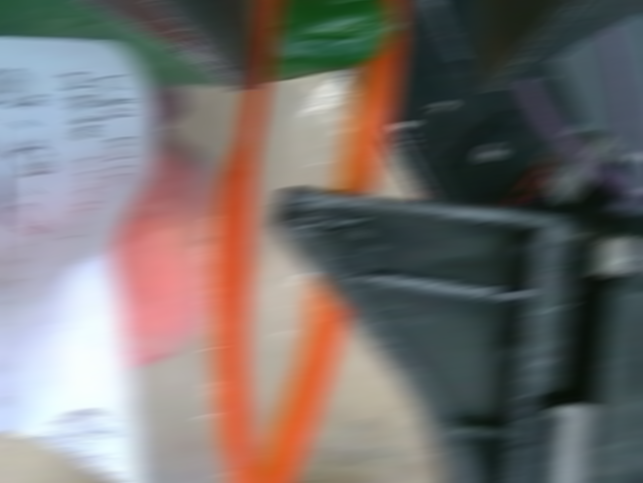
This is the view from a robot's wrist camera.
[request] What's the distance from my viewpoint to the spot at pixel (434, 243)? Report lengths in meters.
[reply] 0.194 m
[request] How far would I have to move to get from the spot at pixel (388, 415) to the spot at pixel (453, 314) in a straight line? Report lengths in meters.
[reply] 0.323 m
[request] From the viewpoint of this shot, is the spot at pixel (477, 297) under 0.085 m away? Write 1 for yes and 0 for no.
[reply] 0
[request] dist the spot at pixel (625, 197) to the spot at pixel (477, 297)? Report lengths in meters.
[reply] 0.390 m
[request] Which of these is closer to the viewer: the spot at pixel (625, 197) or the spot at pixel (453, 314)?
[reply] the spot at pixel (453, 314)
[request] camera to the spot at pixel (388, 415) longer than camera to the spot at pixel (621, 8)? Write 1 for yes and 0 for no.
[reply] 1
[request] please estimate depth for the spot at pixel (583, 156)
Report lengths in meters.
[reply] 0.493 m
